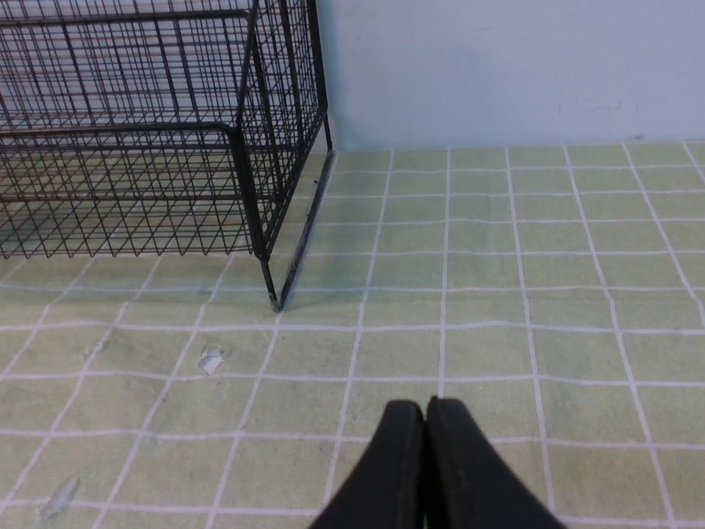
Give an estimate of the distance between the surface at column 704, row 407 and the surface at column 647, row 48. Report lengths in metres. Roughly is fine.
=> About 0.35 m apart.
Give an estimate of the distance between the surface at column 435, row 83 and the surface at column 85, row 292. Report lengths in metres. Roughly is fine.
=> About 0.34 m apart.
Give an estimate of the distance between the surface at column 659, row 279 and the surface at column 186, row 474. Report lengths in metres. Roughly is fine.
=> About 0.31 m apart.
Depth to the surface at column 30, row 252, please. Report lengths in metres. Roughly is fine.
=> Somewhere near 0.51 m.
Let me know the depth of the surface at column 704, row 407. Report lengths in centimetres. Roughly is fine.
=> Somewhere near 33 cm.
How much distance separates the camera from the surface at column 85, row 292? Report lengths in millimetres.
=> Roughly 461 mm.
